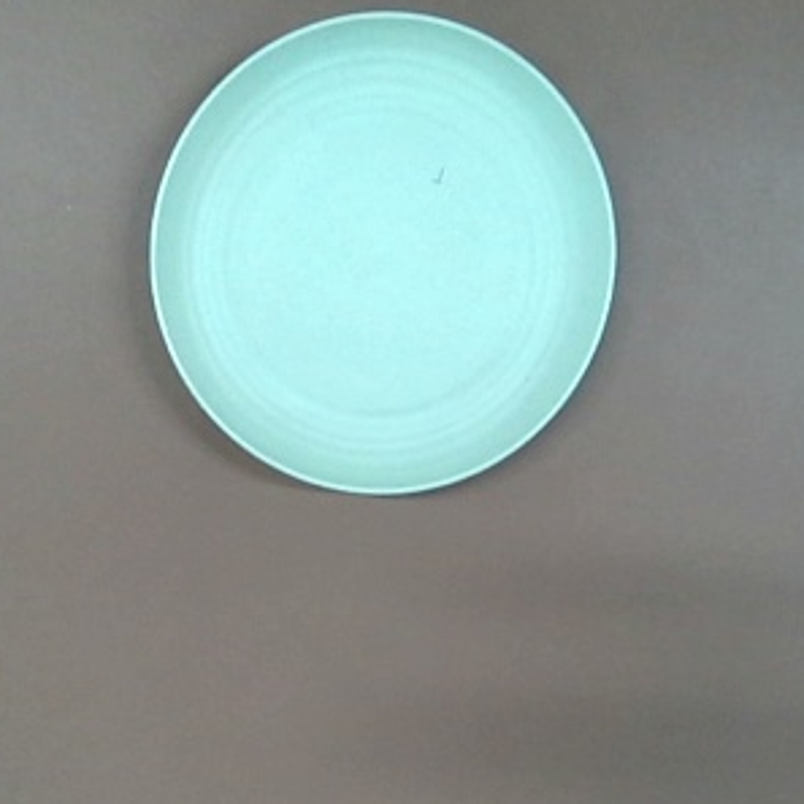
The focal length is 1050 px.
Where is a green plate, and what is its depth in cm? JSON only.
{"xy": [383, 223], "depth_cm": 52.0}
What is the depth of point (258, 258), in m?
0.521
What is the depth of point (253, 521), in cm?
55.8
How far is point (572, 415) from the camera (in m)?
0.550
